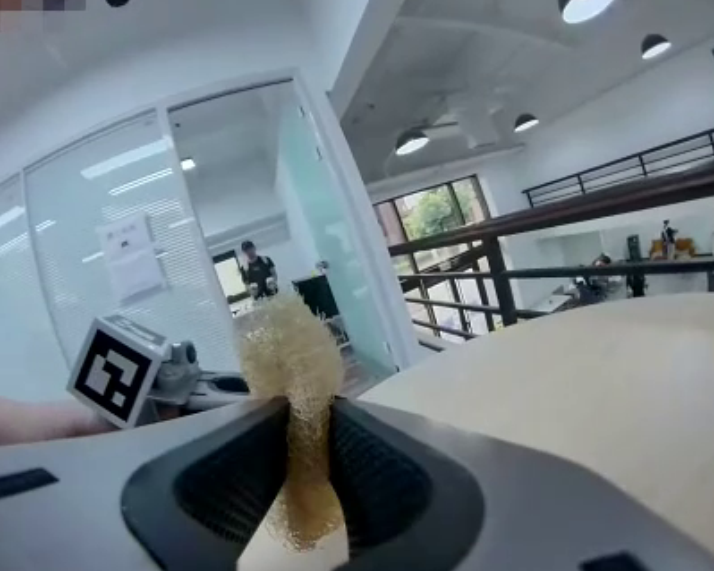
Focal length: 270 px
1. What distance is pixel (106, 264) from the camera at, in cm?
Roughly 113 centimetres.
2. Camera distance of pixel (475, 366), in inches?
22 inches, roughly.
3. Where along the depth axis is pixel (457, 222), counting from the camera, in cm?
The camera is 580 centimetres from pixel (457, 222).
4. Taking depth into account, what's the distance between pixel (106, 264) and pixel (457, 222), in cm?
Straight line: 605 centimetres.
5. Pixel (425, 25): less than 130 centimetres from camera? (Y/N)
N.
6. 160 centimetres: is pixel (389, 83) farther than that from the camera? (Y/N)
Y.
